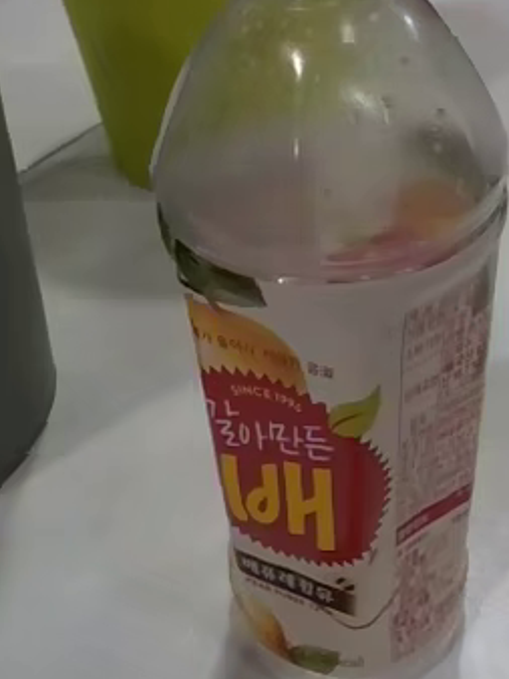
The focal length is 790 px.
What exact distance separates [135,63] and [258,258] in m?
0.301

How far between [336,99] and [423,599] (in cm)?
13.5

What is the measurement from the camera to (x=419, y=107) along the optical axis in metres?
0.124

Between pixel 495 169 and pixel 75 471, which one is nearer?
pixel 495 169

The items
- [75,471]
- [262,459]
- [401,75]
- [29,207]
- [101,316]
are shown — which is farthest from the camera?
[29,207]

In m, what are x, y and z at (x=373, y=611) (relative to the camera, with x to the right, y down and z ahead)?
(0.029, 0.065, 0.193)

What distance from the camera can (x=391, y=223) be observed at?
0.127 metres

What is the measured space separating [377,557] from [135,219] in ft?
0.941

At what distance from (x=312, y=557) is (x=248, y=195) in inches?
3.63

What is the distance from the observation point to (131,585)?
0.831 ft

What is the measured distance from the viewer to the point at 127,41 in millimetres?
390

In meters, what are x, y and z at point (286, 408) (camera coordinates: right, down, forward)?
(0.006, 0.013, 0.154)

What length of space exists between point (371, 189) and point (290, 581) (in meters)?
0.109

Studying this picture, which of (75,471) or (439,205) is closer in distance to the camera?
(439,205)

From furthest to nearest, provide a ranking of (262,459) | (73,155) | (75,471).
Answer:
(73,155)
(75,471)
(262,459)

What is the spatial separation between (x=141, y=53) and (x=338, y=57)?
11.64 inches

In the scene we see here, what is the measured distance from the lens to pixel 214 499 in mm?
277

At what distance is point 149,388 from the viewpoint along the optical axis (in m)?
0.322

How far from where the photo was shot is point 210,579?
0.252 meters

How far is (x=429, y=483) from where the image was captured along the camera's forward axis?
17.5 cm

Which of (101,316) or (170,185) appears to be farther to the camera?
(101,316)

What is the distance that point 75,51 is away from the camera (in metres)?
0.632

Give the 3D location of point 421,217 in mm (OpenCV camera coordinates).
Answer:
(27, -20, 128)
